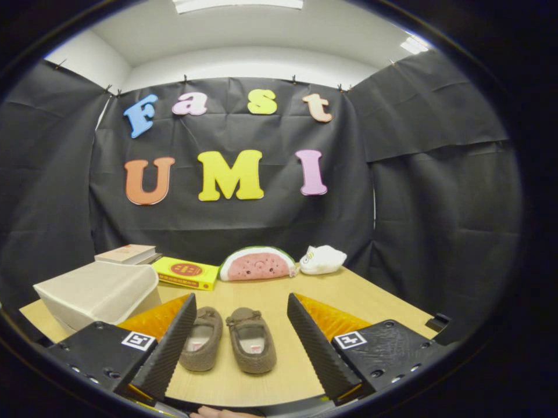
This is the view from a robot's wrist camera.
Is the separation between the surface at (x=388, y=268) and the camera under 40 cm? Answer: no
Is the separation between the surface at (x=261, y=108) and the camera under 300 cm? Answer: yes
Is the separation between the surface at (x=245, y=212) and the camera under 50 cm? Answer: no
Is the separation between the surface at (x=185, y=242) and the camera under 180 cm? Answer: yes
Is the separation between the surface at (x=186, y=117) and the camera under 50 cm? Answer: no
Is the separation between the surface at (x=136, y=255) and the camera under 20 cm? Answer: no
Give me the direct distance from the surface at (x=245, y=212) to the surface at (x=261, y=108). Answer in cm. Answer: 77.0 cm
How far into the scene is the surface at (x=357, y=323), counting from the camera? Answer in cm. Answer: 8.7 cm
